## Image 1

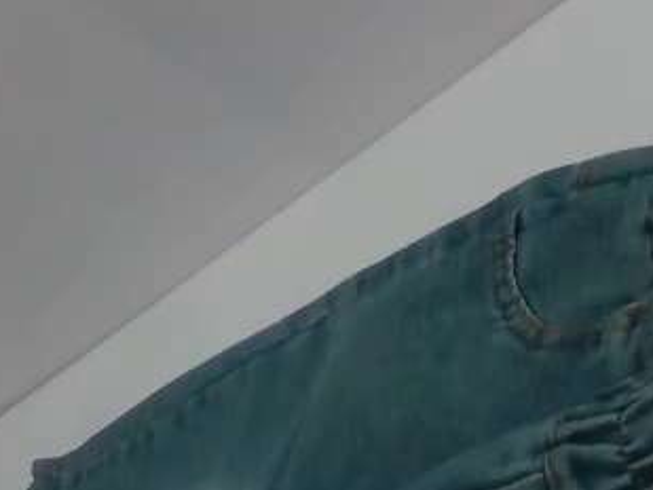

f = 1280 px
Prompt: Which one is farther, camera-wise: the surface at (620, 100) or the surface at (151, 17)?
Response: surface at (151, 17)

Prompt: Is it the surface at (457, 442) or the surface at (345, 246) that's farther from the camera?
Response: surface at (345, 246)

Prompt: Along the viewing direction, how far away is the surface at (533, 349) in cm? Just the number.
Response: 41.8

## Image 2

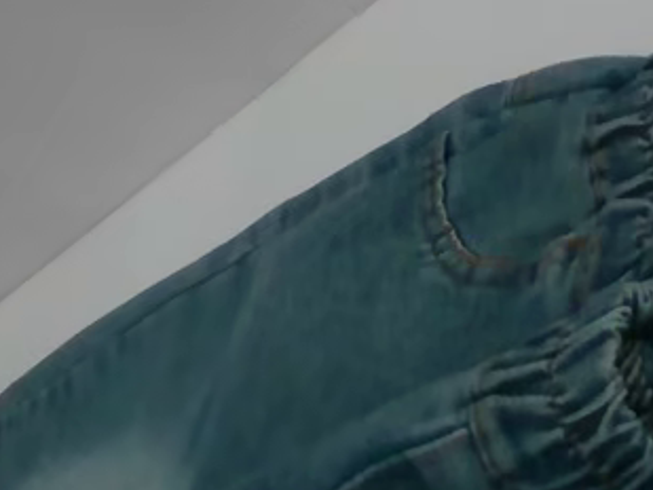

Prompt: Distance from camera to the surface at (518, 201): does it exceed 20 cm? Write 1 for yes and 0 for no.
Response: 1

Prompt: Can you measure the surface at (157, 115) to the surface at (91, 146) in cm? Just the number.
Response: 4.5

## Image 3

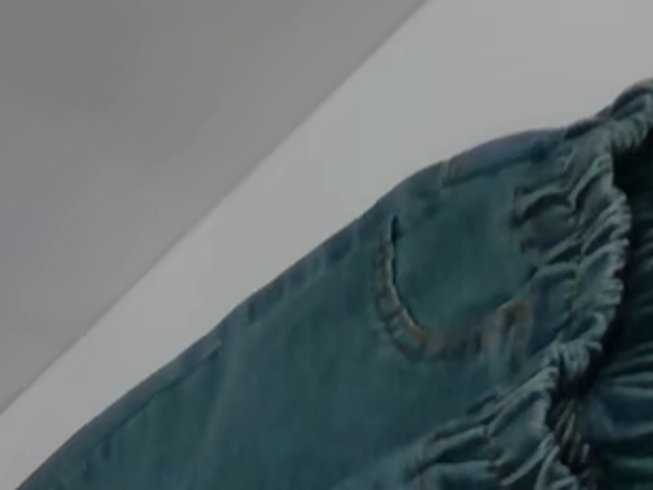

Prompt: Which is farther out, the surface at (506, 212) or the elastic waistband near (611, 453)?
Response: surface at (506, 212)

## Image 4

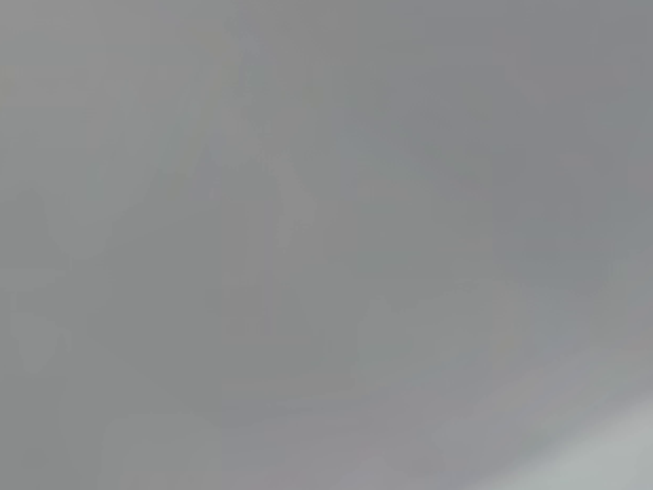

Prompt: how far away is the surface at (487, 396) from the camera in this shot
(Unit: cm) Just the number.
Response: 62.3

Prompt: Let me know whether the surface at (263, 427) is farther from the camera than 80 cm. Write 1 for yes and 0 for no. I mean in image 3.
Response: 0

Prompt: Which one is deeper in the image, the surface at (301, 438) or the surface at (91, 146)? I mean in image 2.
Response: surface at (91, 146)

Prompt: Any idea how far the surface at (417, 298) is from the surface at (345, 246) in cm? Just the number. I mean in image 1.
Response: 11.5

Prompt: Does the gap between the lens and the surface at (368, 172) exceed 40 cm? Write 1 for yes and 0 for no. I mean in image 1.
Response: 1

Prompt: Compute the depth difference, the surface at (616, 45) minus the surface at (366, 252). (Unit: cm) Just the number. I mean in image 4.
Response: -11.7

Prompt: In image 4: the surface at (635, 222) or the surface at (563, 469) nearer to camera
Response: surface at (635, 222)

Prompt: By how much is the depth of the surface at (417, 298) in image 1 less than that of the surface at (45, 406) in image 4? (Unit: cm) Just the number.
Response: 27.1

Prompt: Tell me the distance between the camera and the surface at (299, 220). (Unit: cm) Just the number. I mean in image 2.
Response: 48.9

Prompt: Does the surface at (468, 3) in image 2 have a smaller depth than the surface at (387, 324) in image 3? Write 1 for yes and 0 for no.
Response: 0

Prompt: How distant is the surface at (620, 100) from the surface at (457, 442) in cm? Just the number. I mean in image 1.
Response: 14.9

